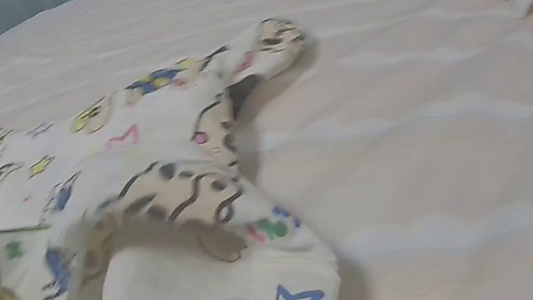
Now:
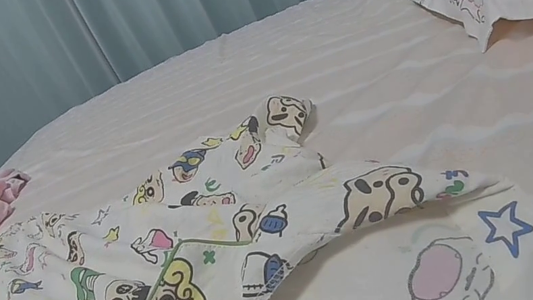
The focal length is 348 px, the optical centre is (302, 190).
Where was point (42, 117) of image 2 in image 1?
[11, 20]
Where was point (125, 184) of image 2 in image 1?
[77, 102]
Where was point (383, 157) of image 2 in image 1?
[399, 115]
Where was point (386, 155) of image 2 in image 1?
[403, 114]
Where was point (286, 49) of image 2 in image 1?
out of view
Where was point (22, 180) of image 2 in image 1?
out of view
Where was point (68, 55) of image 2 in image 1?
out of view
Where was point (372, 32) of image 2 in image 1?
out of view
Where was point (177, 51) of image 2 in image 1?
out of view
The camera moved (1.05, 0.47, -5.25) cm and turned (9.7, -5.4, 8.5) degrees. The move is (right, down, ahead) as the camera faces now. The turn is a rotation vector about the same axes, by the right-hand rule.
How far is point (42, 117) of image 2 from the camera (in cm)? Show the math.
Match in image 1: (11, 20)
Lens distortion: too large to triangulate
Depth by eye ~ 167.4 cm
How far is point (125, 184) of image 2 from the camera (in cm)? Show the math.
Match in image 1: (77, 102)
Lens distortion: too large to triangulate
Depth by eye ~ 38.9 cm
